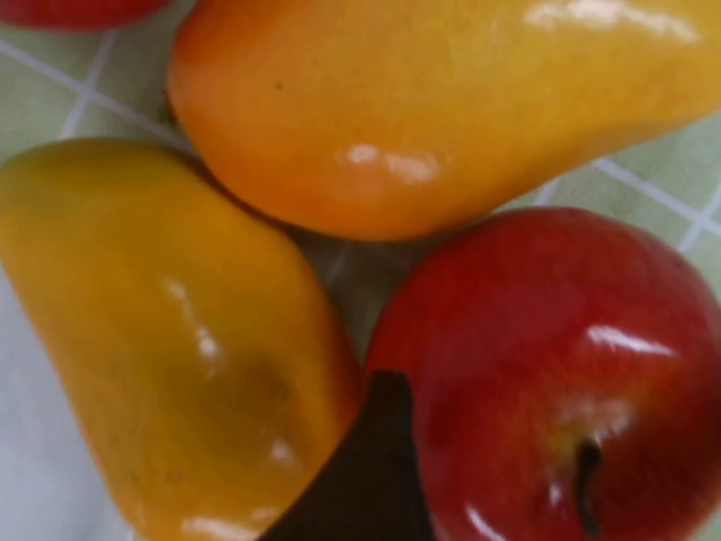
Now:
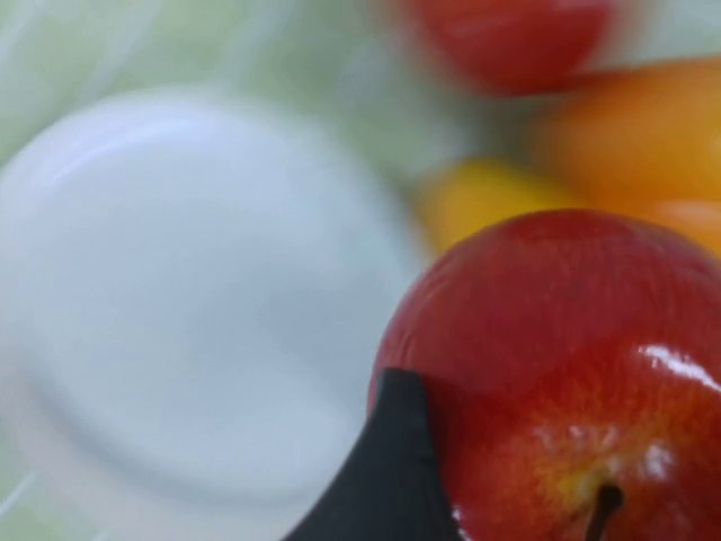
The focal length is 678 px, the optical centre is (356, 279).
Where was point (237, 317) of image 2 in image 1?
out of view
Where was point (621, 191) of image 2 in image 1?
[209, 165]
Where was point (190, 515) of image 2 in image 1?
out of view
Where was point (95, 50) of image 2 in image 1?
out of view
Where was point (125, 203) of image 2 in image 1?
out of view
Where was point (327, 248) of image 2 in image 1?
out of view
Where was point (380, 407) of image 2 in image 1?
on the gripper
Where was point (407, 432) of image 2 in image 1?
on the gripper
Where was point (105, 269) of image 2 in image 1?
out of view
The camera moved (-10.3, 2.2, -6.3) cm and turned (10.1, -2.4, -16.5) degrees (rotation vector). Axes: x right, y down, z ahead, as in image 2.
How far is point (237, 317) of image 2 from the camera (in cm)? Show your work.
Match in image 1: out of view, so can't triangulate
Depth ~ 28.3 cm
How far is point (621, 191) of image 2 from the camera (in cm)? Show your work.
Match in image 1: (209, 165)
Lens distortion: small
Without the rotation = (209, 165) rotated by (-10.1, 2.4, 16.5) degrees = (261, 252)
Parallax in x = 261 - 621 = -360 px
Pixels from centre = 261 - 356 = -95 px
Depth = (focal length * move right - pixels from centre * move ahead) / parallax = (678 * (-10.3) - (-95) * (-6.3)) / (-360) = (-6983.4 - 598.5) / (-360) = -7581.9 / (-360) = 21.1 cm
